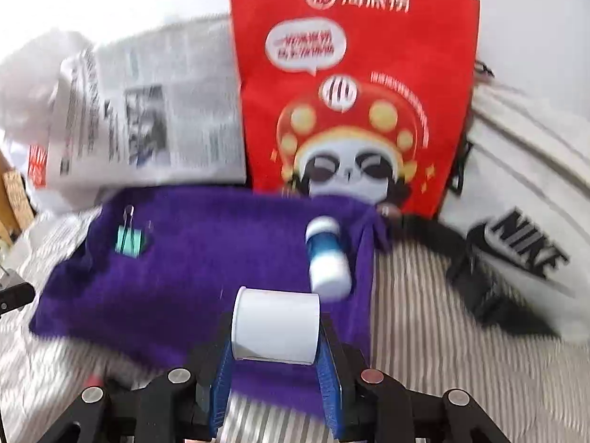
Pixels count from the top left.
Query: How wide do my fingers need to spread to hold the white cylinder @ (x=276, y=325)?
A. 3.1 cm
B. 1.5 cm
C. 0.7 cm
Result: A
